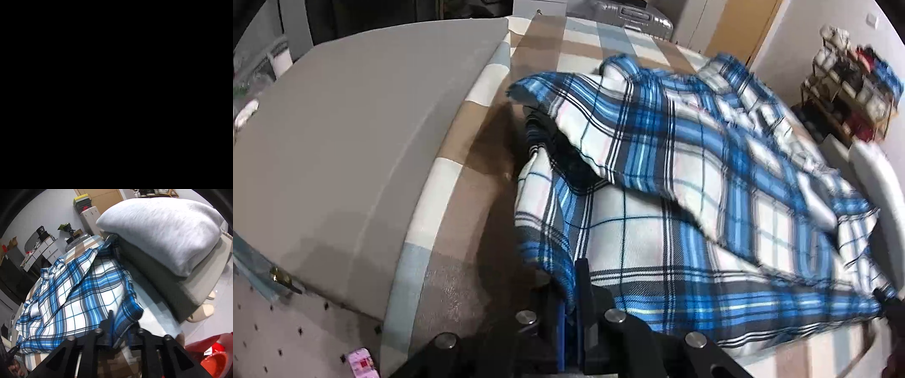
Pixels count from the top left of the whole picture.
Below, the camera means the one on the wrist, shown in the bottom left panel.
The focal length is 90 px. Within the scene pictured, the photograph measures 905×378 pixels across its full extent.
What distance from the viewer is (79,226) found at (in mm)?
1411

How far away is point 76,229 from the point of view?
4.666 feet

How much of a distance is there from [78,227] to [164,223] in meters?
2.04

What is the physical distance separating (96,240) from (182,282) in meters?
0.46

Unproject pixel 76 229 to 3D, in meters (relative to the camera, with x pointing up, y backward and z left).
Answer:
(1.249, -1.433, 0.896)

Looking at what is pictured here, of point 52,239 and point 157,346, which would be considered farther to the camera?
point 52,239

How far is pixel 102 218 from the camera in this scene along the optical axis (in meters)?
0.19

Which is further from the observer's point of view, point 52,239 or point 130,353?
point 52,239

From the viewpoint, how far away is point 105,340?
71 millimetres

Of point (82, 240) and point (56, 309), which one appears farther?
point (82, 240)

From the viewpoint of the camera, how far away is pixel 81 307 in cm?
15.1

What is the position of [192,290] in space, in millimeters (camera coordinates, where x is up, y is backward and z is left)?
(-1, -72, -78)

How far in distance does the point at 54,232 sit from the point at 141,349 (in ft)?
7.05

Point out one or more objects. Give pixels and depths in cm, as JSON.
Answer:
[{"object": "pale grey-white pillow", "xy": [167, 232], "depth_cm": 6.5}, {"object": "dark grey padded block", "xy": [152, 282], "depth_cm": 14.5}]

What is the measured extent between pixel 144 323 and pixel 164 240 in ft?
0.35

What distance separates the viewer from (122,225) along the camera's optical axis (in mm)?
118

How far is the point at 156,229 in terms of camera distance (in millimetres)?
74

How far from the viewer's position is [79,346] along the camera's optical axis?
0.203ft
